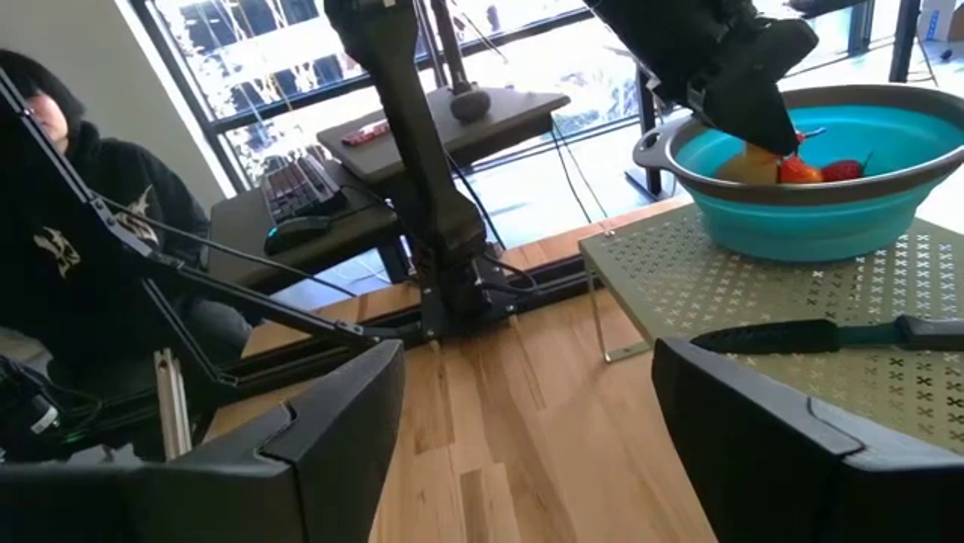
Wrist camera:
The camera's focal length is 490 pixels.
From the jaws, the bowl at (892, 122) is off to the right as seen in the photo.
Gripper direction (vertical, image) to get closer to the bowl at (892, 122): up.
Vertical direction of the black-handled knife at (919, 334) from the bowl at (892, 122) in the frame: down
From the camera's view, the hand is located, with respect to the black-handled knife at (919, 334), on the left.
